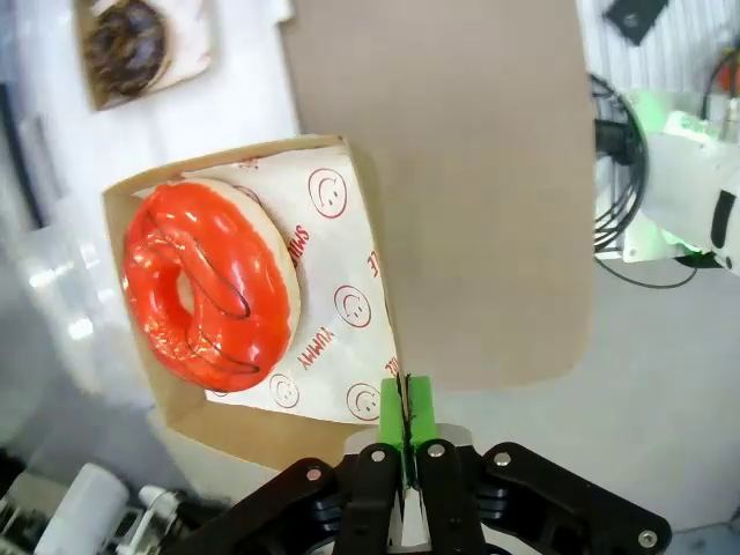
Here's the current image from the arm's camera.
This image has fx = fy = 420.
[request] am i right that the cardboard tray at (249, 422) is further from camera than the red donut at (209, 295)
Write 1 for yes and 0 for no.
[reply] 1
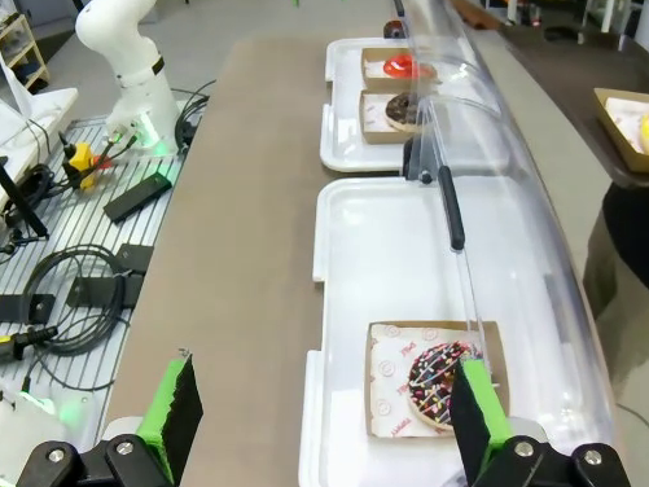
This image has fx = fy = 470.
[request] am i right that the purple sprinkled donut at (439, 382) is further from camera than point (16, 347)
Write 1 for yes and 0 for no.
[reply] 0
